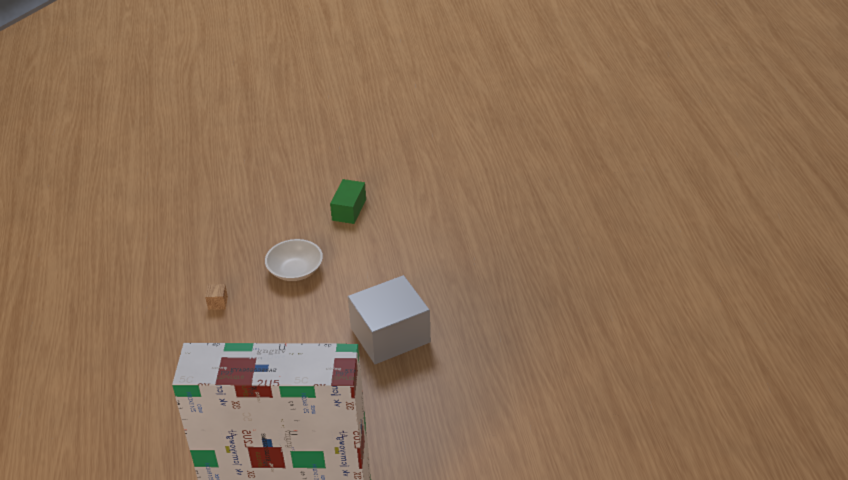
What's the bowl near (x=293, y=259)'s width in centimetres? Number only. 8
What's the z-distance of the cube near (x=216, y=296) from the camera in centimetres? Number only. 155
I'm curious how wide the box near (x=389, y=319) is. In centimetres, please. Number only. 11
Teleop here, how wide is the block near (x=348, y=201) so I can set the jaws in centimetres? Number only. 5
So how far away from us is the bowl near (x=293, y=259) in this picture in centimetres? Number only. 164
